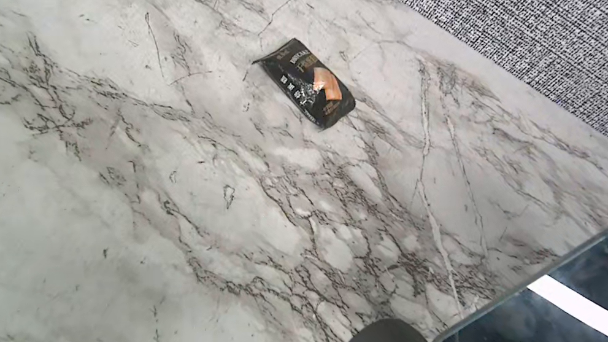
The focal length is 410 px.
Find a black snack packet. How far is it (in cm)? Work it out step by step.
Location: (315, 89)
Opposite edges: (278, 49), (341, 117)
Size in the image = √((341 − 278)² + (117 − 49)²) = 93 px
Real size ≈ 7.1 cm
Depth = focal length × real size ÷ size in the image = 410 × 7.1 ÷ 93 = 31.3 cm
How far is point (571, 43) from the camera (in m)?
0.486
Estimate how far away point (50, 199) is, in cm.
22.6
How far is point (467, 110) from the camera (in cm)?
41.7
